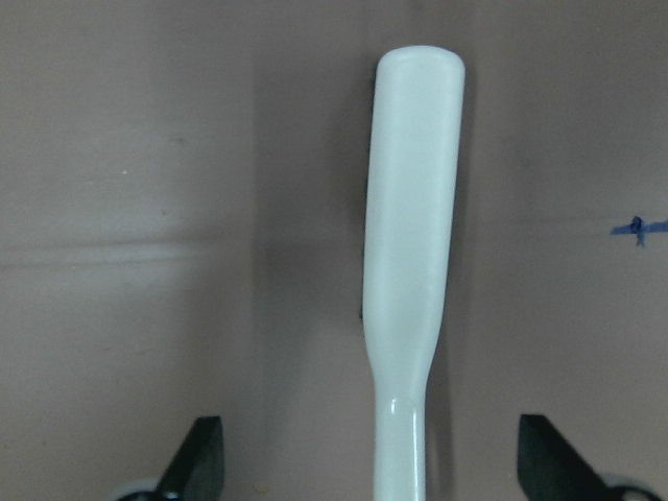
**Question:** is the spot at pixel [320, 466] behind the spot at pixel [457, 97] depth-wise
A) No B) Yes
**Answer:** B

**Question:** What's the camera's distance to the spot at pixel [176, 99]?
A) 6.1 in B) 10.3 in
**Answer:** B

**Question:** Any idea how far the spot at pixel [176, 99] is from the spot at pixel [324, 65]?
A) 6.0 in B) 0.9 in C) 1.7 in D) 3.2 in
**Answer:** D

